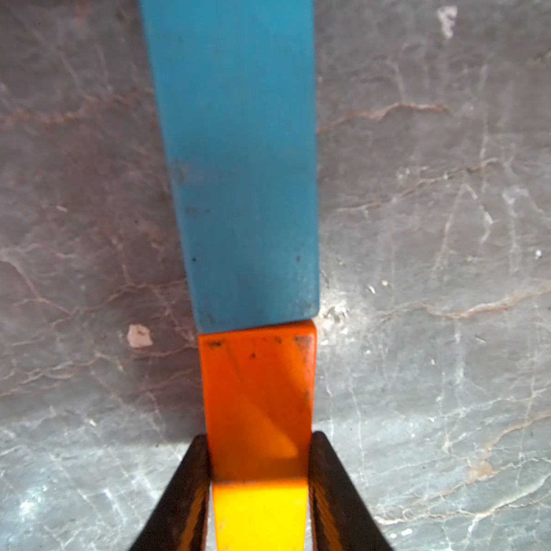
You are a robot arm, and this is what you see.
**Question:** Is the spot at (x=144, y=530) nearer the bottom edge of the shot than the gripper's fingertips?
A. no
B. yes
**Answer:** B

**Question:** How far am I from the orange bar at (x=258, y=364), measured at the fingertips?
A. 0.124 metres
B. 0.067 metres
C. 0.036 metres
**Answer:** C

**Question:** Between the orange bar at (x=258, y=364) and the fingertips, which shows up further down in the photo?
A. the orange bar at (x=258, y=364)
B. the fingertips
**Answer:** B

